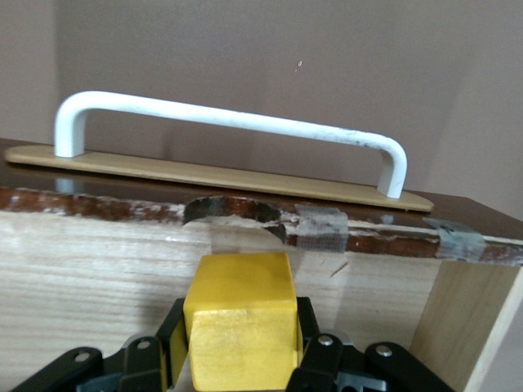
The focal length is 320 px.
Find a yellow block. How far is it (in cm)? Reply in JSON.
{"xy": [240, 308], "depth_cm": 13.6}
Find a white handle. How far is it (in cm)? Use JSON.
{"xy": [69, 126], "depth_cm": 13.3}
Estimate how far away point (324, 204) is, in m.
0.138
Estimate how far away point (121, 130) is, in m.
0.275
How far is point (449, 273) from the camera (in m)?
0.206
